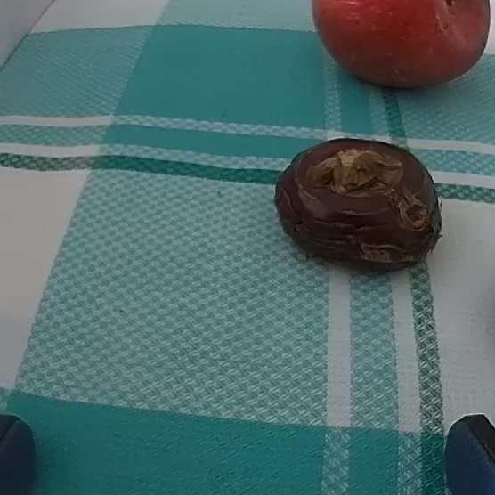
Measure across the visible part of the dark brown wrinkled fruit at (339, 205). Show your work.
Actual size: about 4.3 cm
Opposite edges: (275, 205), (439, 205)
Apparent size = 439 - 275 = 164 px
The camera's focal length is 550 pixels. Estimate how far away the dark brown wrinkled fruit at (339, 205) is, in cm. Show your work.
Distance from the camera = focal length * actual size / apparent size = 550 * 4.3 / 164 = 14.4 cm
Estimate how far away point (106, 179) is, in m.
0.167
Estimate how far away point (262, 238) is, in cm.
15.1
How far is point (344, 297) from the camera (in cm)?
13.9
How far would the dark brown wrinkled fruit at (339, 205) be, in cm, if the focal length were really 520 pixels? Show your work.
Distance from the camera = focal length * actual size / apparent size = 520 * 4.3 / 164 = 13.6 cm
